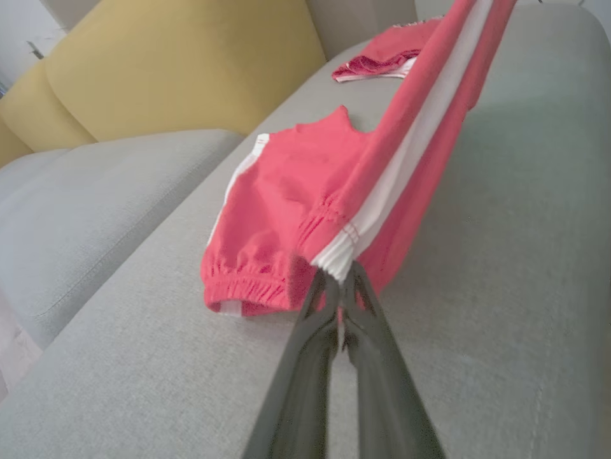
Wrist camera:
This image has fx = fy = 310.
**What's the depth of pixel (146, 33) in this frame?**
Around 75.5cm

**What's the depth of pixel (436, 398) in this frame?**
Around 17.5cm

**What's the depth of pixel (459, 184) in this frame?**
Around 26.8cm

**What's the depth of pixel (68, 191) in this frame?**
Around 83.5cm

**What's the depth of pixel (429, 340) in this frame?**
Around 19.5cm

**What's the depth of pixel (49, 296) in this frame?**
Around 55.2cm

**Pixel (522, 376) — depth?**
Around 17.2cm

